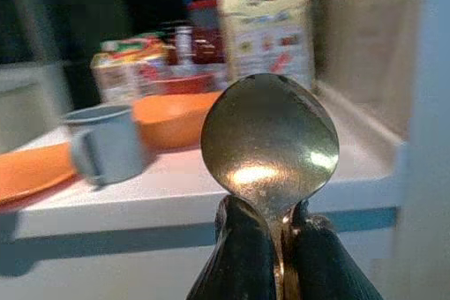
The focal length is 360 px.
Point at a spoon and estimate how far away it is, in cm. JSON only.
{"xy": [271, 143], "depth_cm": 10.9}
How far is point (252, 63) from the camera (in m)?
0.652
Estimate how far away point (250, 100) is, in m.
0.118
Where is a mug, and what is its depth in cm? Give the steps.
Location: (106, 147)
Edge pixels: (71, 152), (138, 137)
Size in pixels = sqrt((138 - 71)^2 + (152 - 137)^2) = 69 px
True size ≈ 8.1 cm
Depth = focal length * true size / size in pixels = 360 * 8.1 / 69 = 42.3 cm
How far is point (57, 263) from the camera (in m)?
0.442
